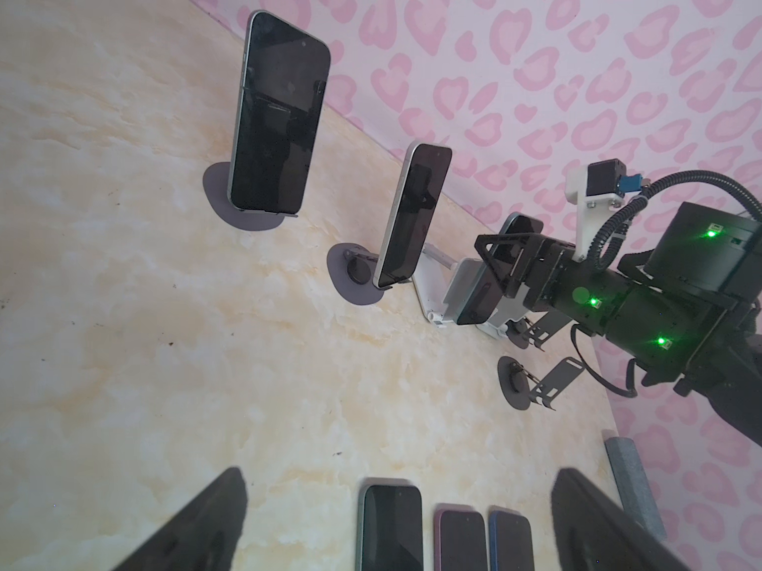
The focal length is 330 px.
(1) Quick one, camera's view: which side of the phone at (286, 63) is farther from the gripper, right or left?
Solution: Left
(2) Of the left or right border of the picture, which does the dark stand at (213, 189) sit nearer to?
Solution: Left
